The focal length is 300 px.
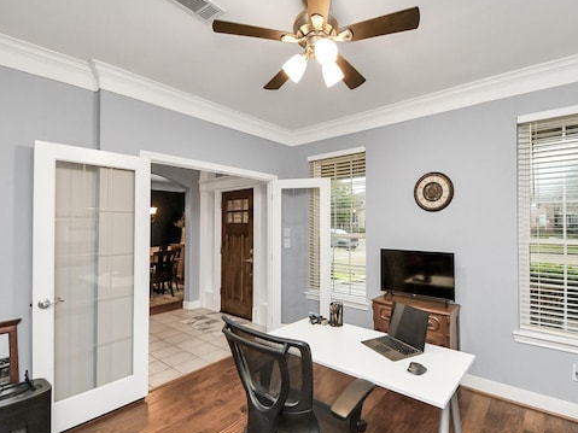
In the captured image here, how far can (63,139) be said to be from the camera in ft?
8.79

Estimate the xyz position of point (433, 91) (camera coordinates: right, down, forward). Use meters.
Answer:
(1.45, -1.25, 2.85)

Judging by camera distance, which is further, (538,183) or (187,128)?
(187,128)

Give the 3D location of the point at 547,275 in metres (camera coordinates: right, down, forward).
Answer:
(2.23, 0.51, 2.38)

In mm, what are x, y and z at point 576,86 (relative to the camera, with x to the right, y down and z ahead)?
(2357, -1068, 2230)

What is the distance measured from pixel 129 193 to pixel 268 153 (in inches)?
73.0

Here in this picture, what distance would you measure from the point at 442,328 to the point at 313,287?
1913 mm

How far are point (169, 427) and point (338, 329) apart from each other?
4.91ft

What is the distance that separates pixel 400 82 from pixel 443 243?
5.30 feet

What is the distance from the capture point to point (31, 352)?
244 centimetres

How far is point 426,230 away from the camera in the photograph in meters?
3.02

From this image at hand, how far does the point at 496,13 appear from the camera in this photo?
5.84 feet

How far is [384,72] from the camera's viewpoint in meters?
2.55

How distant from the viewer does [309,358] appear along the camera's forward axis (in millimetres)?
1273

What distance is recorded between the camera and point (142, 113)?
2981 millimetres

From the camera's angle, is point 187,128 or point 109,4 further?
point 187,128

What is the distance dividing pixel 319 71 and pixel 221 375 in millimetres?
3114

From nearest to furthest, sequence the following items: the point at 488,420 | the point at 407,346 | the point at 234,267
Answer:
1. the point at 407,346
2. the point at 488,420
3. the point at 234,267

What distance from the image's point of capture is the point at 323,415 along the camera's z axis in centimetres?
162

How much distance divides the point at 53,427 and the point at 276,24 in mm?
3265

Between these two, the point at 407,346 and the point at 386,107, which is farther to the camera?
the point at 386,107

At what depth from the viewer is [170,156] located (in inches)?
123

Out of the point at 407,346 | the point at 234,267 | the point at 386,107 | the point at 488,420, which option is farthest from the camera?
the point at 234,267
